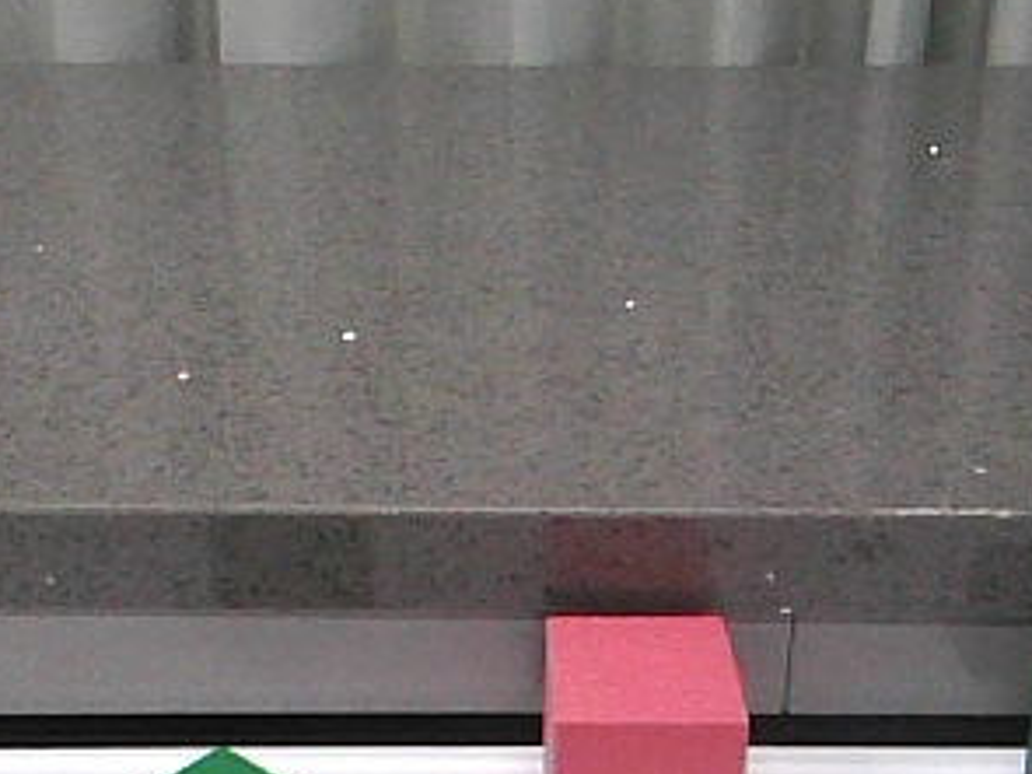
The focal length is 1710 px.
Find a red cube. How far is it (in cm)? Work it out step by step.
Pixel: (641, 688)
Endpoints: (547, 747), (746, 747)
Span in the image = 746 - 547 = 199 px
Physical span: about 6.0 cm
Distance = focal length * physical span / span in the image = 1710 * 6.0 / 199 = 51.6 cm
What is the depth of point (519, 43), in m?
1.120
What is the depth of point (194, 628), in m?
0.591
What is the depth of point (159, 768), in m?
0.590
